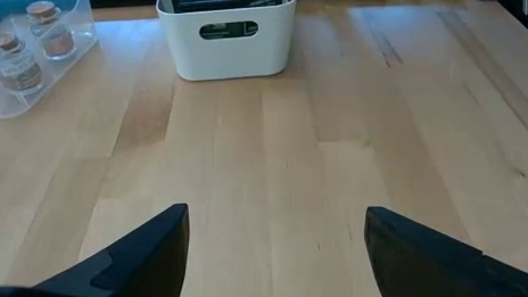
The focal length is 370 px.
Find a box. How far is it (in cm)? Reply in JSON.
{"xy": [212, 57], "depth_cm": 38.3}
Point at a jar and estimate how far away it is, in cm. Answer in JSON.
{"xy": [52, 33], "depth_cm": 40.9}
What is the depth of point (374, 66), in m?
0.404
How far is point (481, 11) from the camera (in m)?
0.474
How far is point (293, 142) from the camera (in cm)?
33.3
